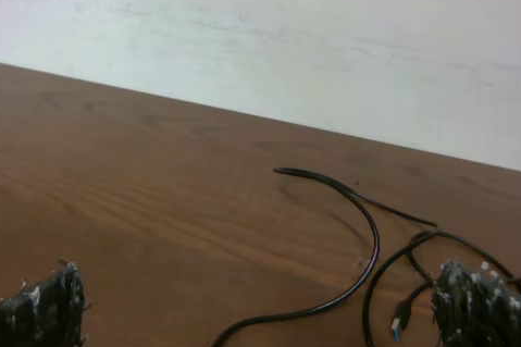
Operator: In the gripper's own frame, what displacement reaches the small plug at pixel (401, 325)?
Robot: 4.8in right; 6.4in down; 5.3in forward
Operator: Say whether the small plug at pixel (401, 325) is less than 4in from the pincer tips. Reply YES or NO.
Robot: NO
